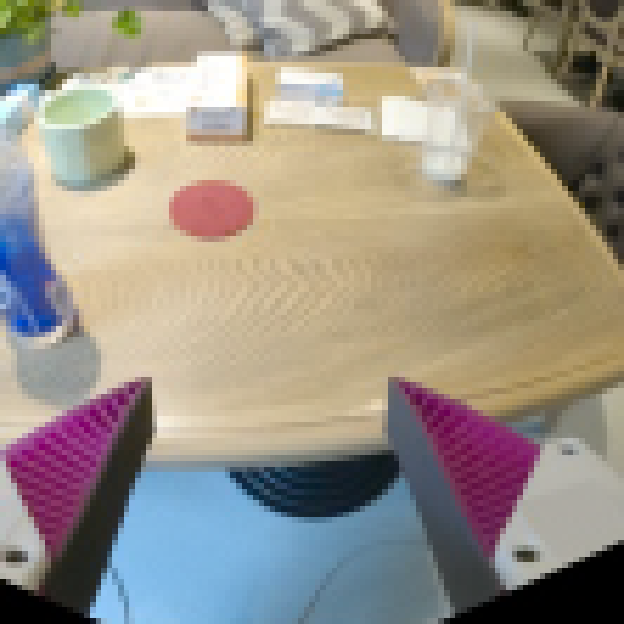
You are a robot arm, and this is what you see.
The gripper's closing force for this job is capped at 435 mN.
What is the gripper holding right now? Nothing, it is empty
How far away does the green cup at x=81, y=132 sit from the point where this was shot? 433mm
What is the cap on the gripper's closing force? The closing force is capped at 435 mN.
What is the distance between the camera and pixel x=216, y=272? 420mm
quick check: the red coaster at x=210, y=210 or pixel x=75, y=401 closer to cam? pixel x=75, y=401
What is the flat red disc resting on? The wooden table
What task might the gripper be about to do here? It may be about to pick up or move something on the table, though the photo doesn't show which thing.
